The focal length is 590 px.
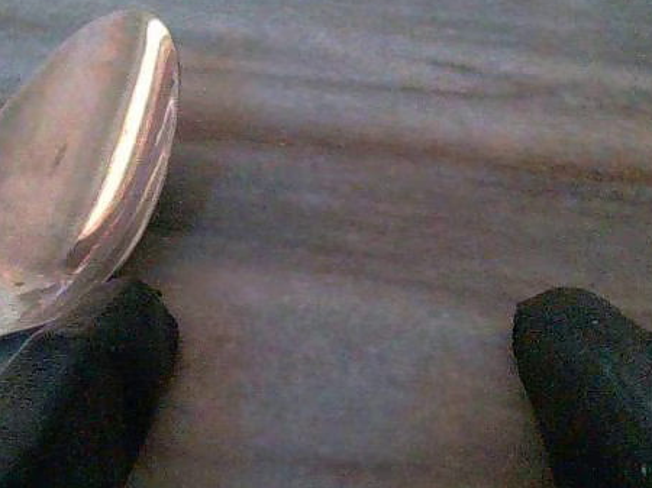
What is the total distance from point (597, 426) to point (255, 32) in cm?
12.3

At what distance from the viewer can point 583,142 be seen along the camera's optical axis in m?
0.13

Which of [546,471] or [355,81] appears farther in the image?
[355,81]

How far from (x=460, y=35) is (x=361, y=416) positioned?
0.10m

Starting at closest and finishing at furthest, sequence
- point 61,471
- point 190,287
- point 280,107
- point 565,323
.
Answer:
point 61,471 < point 565,323 < point 190,287 < point 280,107

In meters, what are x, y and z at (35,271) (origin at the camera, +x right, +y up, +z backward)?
(-0.050, -0.005, -0.098)

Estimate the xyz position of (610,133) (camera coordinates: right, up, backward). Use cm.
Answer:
(6.3, 2.4, -13.4)

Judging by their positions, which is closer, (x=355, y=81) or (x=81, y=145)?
(x=81, y=145)

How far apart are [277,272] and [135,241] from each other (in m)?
0.03

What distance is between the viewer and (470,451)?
0.297 ft

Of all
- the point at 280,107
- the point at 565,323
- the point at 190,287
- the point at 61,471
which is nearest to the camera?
the point at 61,471

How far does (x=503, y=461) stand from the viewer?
0.09 m

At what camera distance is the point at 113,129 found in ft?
0.34

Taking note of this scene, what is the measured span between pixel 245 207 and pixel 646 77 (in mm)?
102

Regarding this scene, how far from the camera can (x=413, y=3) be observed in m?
0.16

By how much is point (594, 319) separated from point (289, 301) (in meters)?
0.05

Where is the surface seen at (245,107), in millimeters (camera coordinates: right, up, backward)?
(-19, 31, -136)

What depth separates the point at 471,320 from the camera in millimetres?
105

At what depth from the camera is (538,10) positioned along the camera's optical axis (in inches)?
6.36

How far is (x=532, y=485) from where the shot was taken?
0.09 metres

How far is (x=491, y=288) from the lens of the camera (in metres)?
0.11

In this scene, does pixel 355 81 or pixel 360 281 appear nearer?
pixel 360 281
